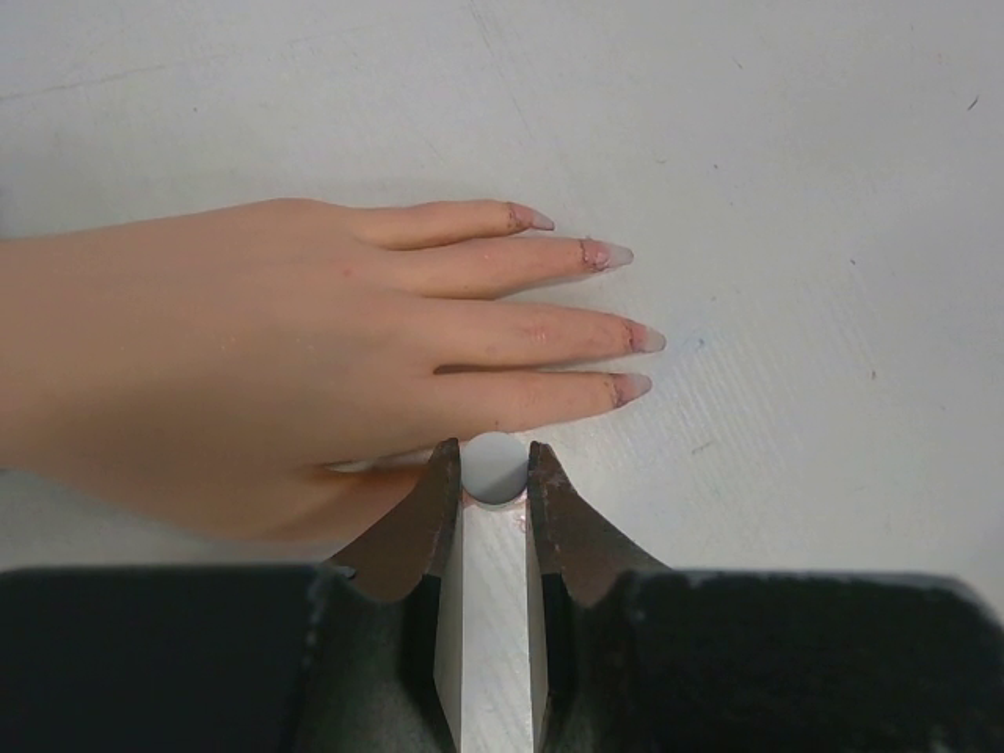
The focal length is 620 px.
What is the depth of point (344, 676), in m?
0.044
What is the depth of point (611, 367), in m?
0.203
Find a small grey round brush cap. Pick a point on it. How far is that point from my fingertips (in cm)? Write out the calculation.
Where the fingertips would meet: at (499, 456), depth ≈ 14.9 cm
Small grey round brush cap: at (496, 468), depth ≈ 12.9 cm
Ahead = object depth - fingertip depth = 12.9 - 14.9 = -2.0 cm
Right of the fingertips ≈ 0.0 cm
Down from the fingertips ≈ 0.0 cm
Straight-line distance = sqrt(ahead^2 + right^2 + down^2) = sqrt((-2.0)^2 + 0.0^2 + 0.0^2) = 2.0 cm
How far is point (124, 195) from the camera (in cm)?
17.0
